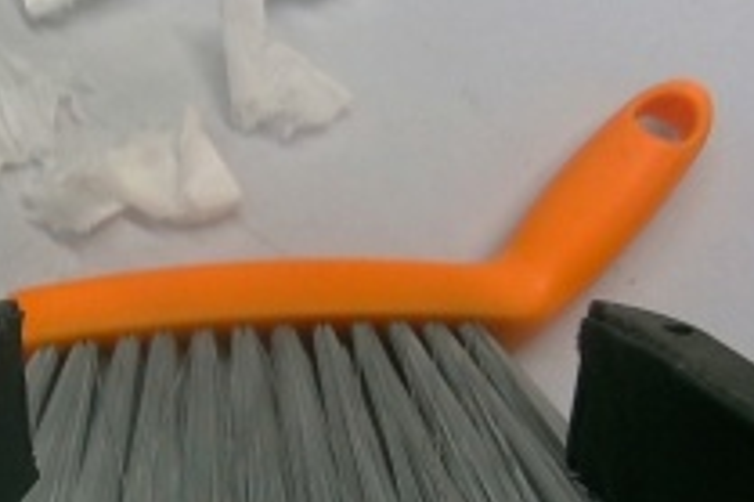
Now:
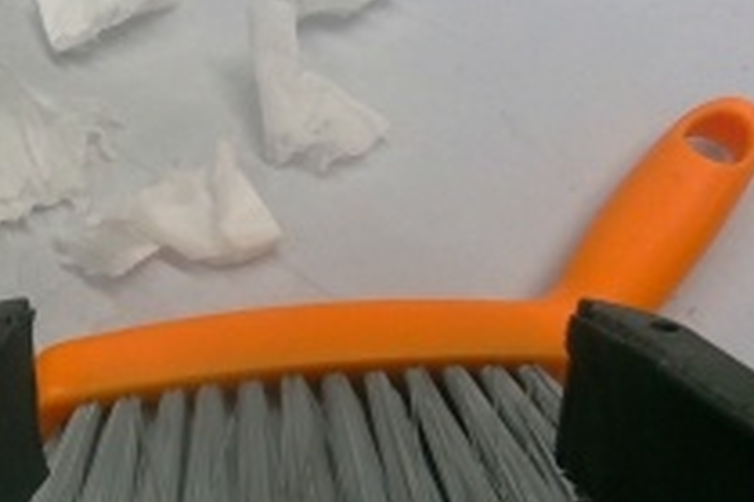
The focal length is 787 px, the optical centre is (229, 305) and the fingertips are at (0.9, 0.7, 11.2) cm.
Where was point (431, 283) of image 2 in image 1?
[386, 247]
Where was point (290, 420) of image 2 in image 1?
[239, 368]
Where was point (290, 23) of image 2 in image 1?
out of view
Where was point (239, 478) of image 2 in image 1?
[188, 421]
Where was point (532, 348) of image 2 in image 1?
[475, 308]
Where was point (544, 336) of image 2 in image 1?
[488, 298]
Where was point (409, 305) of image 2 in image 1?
[360, 264]
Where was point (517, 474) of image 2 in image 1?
[452, 424]
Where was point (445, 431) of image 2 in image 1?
[386, 383]
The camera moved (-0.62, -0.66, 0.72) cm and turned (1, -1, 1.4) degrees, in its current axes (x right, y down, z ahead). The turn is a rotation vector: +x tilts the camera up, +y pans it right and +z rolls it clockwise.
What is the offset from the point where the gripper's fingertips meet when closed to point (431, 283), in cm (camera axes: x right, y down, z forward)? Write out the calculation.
Match in image 1: (386, 247)
Lens distortion: small
Corrected for the turn = (386, 247) rotated by (-1, 1, -1.4) degrees = (399, 257)
Disparity in x = 399 - 431 = -32 px
Pixels from centre = 399 - 229 = 170 px
Depth = (focal length * move right - pixels from centre * move ahead) / disparity = (787 * (-0.62) - 170 * 0.72) / (-32) = (-487.94 - 122.4) / (-32) = -610.34 / (-32) = 19.1 cm
Right of the camera = (x - centre x) * depth / focal length = (431 - 229) * 19.1 / 787 = 4.9 cm
Down from the camera = (y - centre y) * depth / focal length = (283 - 305) * 19.1 / 787 = -0.5 cm
From the fingertips = (right, down, depth) - fingertips = (4.9, -0.5, 19.1) - (0.9, 0.7, 11.2) = (4.0, -1.2, 7.9) cm
Between the fingers? no
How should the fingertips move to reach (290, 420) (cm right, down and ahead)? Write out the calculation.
Match in image 1: (239, 368)
Lens distortion: small
Corrected for the turn = (239, 368) rotated by (-1, 1, -1.4) degrees = (254, 381)
Disparity in y = 381 - 420 = -39 px
Pixels from centre = 381 - 305 = 76 px
Depth = (focal length * move down - pixels from centre * move ahead) / disparity = (787 * (-0.66) - 76 * 0.72) / (-39) = (-519.42 - 54.72) / (-39) = -574.14 / (-39) = 14.7 cm
Right of the camera = (x - centre x) * depth / focal length = (290 - 229) * 14.7 / 787 = 1.1 cm
Down from the camera = (y - centre y) * depth / focal length = (420 - 305) * 14.7 / 787 = 2.1 cm
From the fingertips = (right, down, depth) - fingertips = (1.1, 2.1, 14.7) - (0.9, 0.7, 11.2) = (0.2, 1.4, 3.5) cm
Between the fingers? no
